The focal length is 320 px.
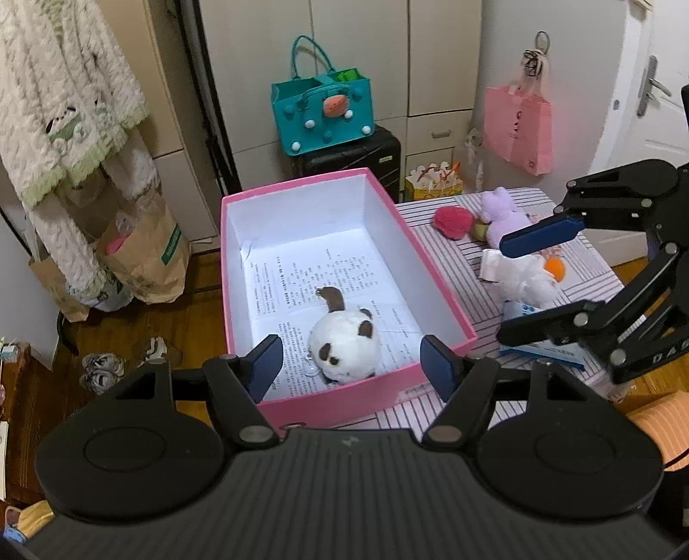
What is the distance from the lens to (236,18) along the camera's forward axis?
70.6cm

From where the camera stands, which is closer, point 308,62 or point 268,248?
point 268,248

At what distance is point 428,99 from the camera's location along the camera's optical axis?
1146mm

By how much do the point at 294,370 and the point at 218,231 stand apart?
1.171m

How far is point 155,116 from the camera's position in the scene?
90.8 cm

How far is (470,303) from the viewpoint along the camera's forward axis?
0.405m

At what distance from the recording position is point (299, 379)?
33.9cm

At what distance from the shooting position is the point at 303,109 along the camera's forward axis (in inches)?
32.72

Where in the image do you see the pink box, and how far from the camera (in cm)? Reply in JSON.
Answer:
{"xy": [436, 275], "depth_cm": 30.1}

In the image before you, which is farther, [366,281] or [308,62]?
[308,62]

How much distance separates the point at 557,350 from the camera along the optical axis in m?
0.328

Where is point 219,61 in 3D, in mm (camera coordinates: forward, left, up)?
(787, 393, 629)

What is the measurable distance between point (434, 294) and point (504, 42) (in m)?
1.185

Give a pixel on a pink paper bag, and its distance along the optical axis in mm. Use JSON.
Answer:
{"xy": [517, 126], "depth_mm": 943}

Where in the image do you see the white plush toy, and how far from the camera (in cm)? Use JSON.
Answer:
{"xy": [345, 344], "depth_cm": 29.6}

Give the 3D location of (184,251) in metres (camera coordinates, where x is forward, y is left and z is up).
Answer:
(1.111, 0.621, 0.055)

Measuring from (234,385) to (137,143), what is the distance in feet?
3.885

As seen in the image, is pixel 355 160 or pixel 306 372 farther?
pixel 355 160

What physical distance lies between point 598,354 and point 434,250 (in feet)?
1.227

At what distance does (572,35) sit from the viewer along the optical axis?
597mm

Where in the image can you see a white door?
[650, 82]
